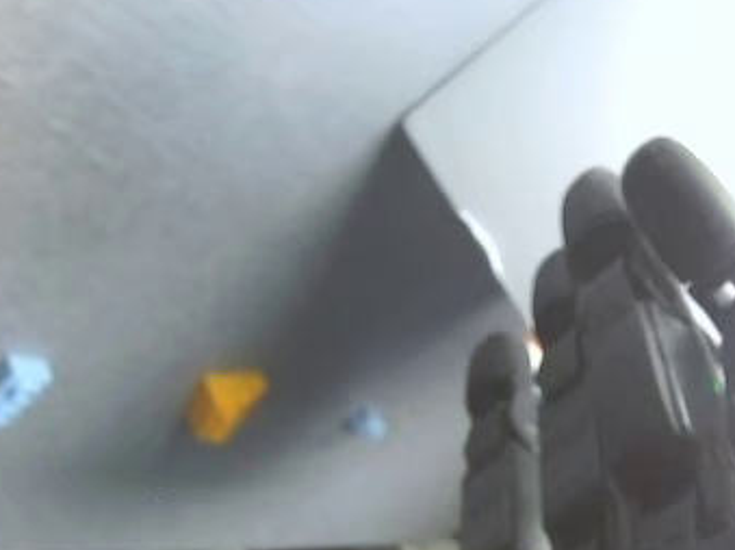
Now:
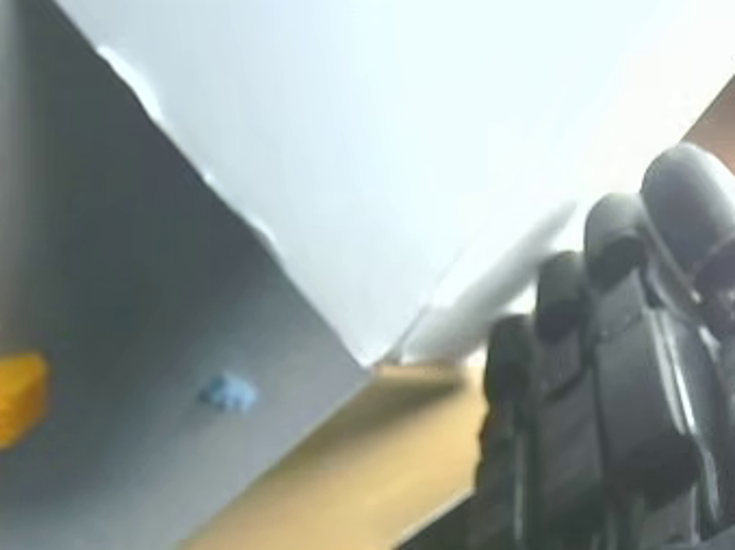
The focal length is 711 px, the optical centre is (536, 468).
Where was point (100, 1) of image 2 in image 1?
[467, 181]
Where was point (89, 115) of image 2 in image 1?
[385, 222]
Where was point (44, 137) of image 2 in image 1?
[350, 232]
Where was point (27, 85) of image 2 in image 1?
[359, 199]
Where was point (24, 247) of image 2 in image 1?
[297, 301]
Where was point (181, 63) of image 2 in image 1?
[524, 245]
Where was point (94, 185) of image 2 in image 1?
[363, 266]
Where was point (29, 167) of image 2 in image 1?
[330, 250]
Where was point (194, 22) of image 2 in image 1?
[541, 221]
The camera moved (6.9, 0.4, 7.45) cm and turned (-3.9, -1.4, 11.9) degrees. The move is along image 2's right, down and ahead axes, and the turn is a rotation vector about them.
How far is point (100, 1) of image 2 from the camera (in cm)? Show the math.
Match in image 1: (467, 181)
Lens distortion: small
Corrected for the turn = (467, 181) rotated by (3.9, 1.4, -11.9) degrees = (418, 144)
Disparity in x = 418 - 100 = 318 px
Pixels from centre = 418 - 536 = -118 px
Depth = (focal length · move right - pixels from centre · move ahead) / disparity = (711 · 6.9 - (-118) · 7.45) / 318 = (4905.9 - (-879.1)) / 318 = 5785 / 318 = 18.2 cm
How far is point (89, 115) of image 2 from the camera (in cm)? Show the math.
Match in image 1: (385, 222)
Lens distortion: small
Corrected for the turn = (385, 222) rotated by (3.9, 1.4, -11.9) degrees = (346, 204)
Disparity in x = 346 - 89 = 257 px
Pixels from centre = 346 - 536 = -190 px
Depth = (focal length · move right - pixels from centre · move ahead) / disparity = (711 · 6.9 - (-190) · 7.45) / 257 = (4905.9 - (-1415.5)) / 257 = 6321.4 / 257 = 24.6 cm
